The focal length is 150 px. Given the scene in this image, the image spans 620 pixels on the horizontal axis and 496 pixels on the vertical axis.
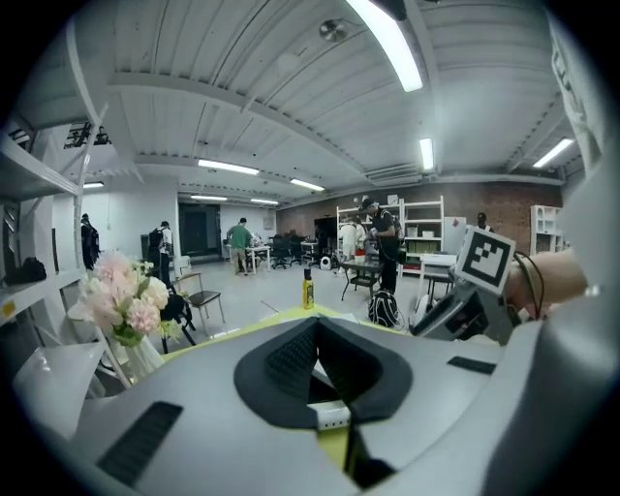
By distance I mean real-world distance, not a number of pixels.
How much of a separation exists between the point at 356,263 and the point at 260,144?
2.833m

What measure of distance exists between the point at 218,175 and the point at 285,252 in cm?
314.1

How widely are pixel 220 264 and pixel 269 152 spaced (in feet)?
14.036

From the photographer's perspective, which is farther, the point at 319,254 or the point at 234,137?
the point at 319,254

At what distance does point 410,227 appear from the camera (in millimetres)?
3676

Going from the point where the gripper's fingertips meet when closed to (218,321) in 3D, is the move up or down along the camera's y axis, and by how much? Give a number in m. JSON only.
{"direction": "down", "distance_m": 0.960}

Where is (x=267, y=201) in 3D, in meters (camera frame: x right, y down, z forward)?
(-1.744, -1.816, 5.391)

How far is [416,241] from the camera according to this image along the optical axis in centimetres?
344.2

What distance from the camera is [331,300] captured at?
2.453m

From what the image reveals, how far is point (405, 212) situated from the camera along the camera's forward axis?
11.860 feet

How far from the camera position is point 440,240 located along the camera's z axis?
116.22 inches

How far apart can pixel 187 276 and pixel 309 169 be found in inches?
142.62

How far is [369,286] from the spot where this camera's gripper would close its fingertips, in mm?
2280

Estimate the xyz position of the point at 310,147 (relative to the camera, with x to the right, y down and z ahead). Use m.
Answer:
(-0.051, -2.043, 2.647)

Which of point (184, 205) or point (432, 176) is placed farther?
point (184, 205)

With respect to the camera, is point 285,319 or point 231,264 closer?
point 285,319

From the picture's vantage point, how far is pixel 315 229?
5.668 meters

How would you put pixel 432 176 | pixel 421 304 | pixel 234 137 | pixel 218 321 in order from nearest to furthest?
pixel 421 304 < pixel 218 321 < pixel 234 137 < pixel 432 176

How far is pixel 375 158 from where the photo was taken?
2989 mm

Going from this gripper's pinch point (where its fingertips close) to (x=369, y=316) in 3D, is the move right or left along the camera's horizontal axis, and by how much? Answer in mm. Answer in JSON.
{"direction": "right", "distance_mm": 725}

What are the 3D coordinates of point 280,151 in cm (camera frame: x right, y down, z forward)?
(-68.9, -204.4, 274.5)

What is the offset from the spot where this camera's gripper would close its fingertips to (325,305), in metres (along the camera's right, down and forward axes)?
(0.204, 0.893, 2.186)

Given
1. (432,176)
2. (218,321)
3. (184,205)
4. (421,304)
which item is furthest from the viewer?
(184,205)

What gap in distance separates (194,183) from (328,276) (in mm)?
4980

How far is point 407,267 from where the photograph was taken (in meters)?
3.605

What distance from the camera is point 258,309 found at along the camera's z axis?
6.952ft

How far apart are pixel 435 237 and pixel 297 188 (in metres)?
4.509
